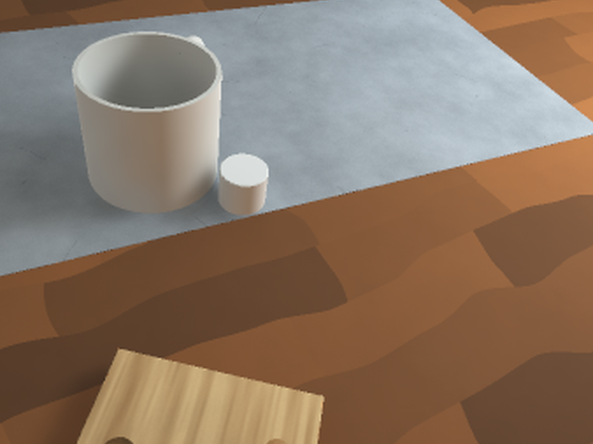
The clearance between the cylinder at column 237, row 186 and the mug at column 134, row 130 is 0.7 cm.
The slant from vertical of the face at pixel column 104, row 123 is 0°.
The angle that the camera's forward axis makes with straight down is 44°.
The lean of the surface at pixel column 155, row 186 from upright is 0°.
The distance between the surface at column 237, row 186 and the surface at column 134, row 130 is 7.2 cm.
